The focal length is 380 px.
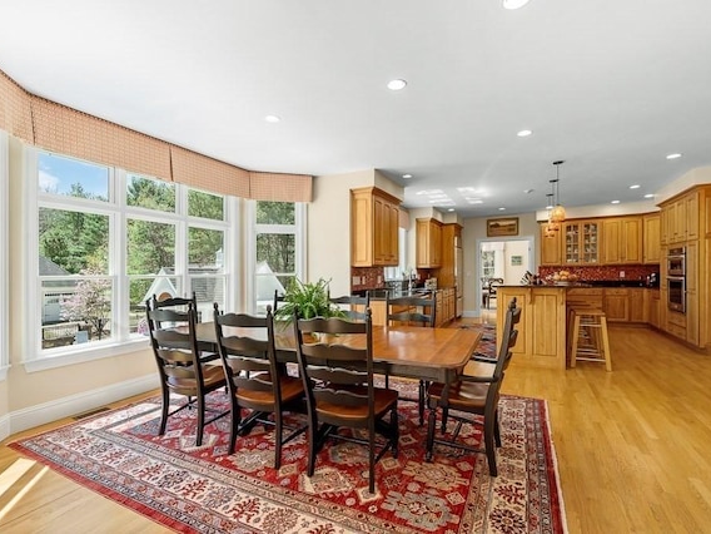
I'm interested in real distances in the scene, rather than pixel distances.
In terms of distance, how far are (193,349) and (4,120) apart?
82.9 inches

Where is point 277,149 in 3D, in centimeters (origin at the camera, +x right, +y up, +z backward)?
(-89, 133, -430)

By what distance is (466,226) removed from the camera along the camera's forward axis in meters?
10.1

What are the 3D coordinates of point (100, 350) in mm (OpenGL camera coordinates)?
(-2389, -779, -3512)

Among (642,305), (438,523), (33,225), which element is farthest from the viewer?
(642,305)

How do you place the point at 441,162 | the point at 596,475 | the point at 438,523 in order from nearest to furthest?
the point at 438,523
the point at 596,475
the point at 441,162

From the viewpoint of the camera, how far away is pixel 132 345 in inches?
149

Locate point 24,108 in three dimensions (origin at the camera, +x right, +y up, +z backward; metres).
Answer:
(-2.52, 1.20, -2.83)

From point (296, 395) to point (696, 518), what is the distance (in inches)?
87.7

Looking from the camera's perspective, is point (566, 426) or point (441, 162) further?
point (441, 162)

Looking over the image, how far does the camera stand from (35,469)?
2.35m

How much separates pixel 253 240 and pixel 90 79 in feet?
9.08

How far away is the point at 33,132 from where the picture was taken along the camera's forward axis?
2.92 metres

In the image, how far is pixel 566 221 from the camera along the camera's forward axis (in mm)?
8782

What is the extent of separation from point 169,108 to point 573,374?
5.08m

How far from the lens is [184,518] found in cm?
191

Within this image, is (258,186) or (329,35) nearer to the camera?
(329,35)

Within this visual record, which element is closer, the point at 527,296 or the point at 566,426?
the point at 566,426

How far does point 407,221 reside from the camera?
27.1 ft

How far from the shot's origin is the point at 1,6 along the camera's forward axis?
6.31 feet

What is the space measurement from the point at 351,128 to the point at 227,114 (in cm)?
114

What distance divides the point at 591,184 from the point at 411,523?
20.5ft

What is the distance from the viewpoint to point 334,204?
5334 mm
